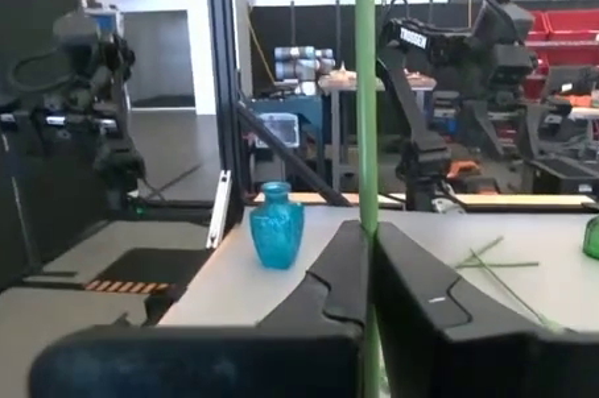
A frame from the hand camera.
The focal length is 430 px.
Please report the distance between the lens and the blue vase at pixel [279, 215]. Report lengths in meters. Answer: 0.625
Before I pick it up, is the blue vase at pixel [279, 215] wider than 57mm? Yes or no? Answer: Yes.
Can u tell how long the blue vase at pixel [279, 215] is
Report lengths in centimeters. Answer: 13.0
